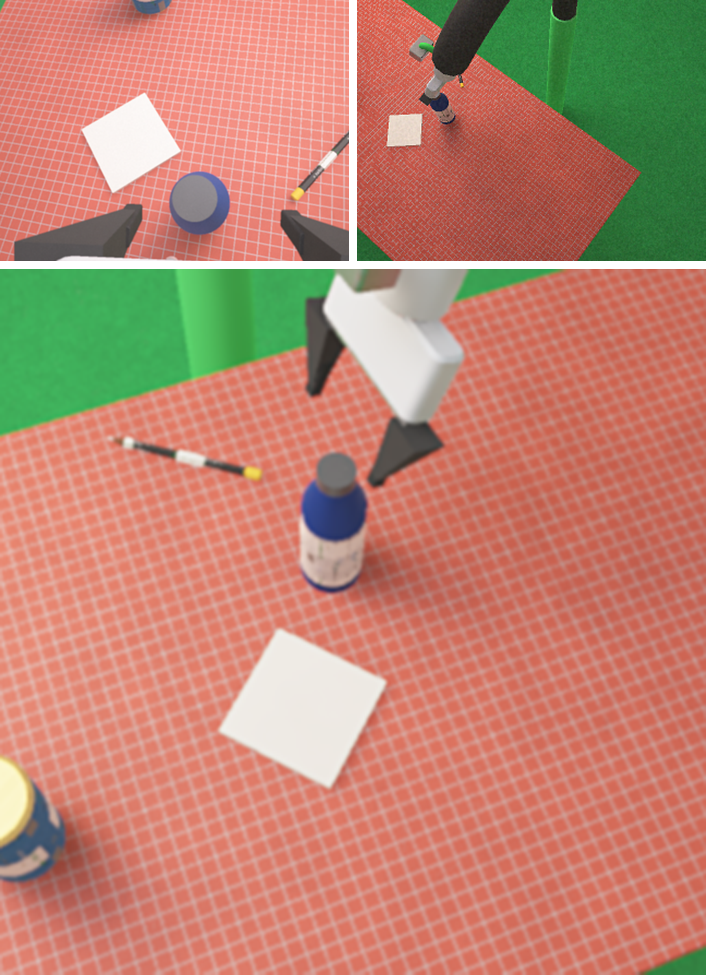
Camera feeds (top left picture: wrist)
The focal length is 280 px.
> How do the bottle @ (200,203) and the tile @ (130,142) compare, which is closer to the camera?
bottle
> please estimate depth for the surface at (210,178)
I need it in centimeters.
22.3
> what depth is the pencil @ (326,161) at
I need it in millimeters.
321
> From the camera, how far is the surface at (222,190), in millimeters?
221
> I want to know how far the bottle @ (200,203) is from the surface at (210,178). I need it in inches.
1.7
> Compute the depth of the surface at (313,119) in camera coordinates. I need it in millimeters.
347
